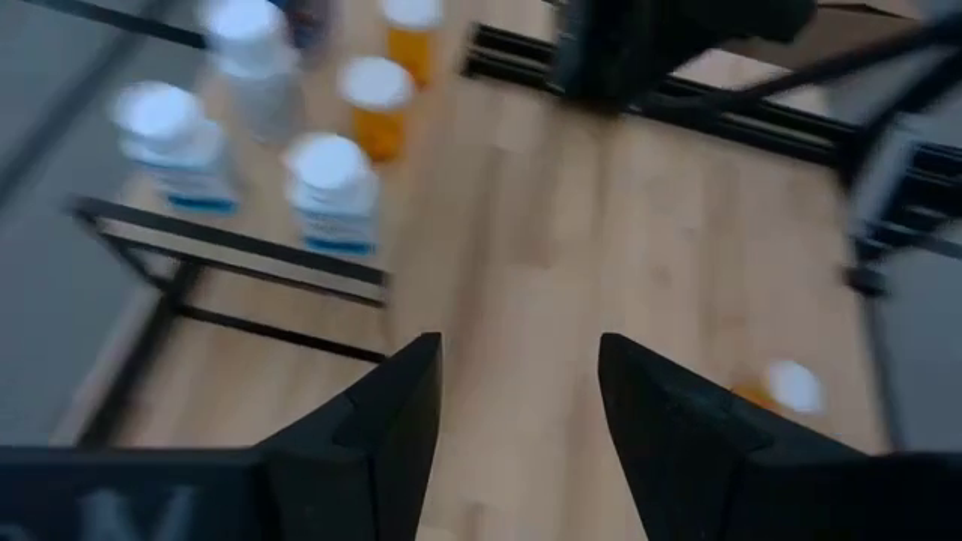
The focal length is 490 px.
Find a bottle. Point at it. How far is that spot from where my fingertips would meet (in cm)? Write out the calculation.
Where the fingertips would meet: pixel (529, 360), depth ≈ 11.0 cm
Bottle: pixel (175, 142), depth ≈ 28.0 cm
Forward = object depth - fingertip depth = 28.0 - 11.0 = 17.0 cm
Right of the fingertips ≈ -18.9 cm
Down from the fingertips ≈ -9.6 cm
Total distance = sqrt(forward^2 + right^2 + down^2) = sqrt(17.0^2 + (-18.9)^2 + (-9.6)^2) = 27.2 cm
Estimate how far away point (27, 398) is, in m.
1.143
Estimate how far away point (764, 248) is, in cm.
59.8
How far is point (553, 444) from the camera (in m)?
0.456
